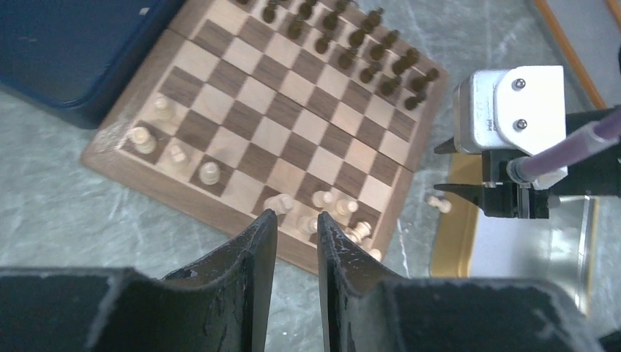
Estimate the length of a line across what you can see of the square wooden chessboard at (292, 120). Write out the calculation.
Actual span ≈ 28.8 cm
Endpoints: (150, 53), (412, 177)
Span in pixels = √((412 − 150)² + (177 − 53)²) = 290 px
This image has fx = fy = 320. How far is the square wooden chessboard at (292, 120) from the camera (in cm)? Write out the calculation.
Distance = focal length × actual span / span in pixels = 320 × 28.8 / 290 = 31.8 cm
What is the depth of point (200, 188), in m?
0.279
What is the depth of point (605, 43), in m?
0.525
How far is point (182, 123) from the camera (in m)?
0.282
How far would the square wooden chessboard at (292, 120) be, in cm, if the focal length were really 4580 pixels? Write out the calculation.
Distance = focal length × actual span / span in pixels = 4580 × 28.8 / 290 = 454.8 cm
